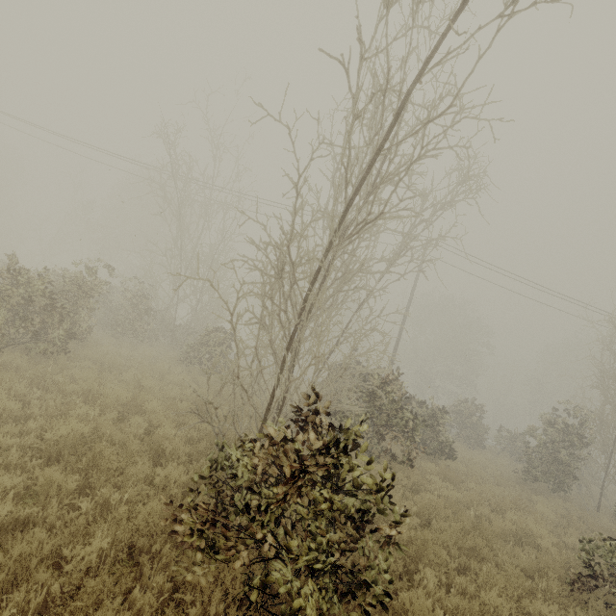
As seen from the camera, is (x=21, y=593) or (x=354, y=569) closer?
(x=21, y=593)

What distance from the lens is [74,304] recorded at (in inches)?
427

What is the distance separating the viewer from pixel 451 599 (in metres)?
4.74

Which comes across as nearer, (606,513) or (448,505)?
(448,505)

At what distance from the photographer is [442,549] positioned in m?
5.84

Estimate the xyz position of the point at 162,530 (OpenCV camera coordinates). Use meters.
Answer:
(-2.04, 3.11, 4.30)

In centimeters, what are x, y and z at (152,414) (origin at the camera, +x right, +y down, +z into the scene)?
(-380, 260, 754)

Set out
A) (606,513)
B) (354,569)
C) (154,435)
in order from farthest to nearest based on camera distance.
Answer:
(606,513), (154,435), (354,569)

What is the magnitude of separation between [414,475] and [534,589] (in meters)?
4.21

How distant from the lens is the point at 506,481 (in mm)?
13891

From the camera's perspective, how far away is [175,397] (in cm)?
1048

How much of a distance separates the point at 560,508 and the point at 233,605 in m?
14.1

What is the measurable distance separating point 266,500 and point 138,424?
5.47 metres

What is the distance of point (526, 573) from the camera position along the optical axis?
21.3 feet

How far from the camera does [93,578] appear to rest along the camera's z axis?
10.8ft

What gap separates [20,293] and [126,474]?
22.4ft

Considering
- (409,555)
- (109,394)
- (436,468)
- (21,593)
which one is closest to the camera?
(21,593)

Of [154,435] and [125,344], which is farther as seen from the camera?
[125,344]

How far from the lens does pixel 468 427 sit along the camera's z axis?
2183cm

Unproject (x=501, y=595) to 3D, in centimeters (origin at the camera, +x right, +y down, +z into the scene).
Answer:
(306, 454, 487)

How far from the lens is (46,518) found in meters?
3.87
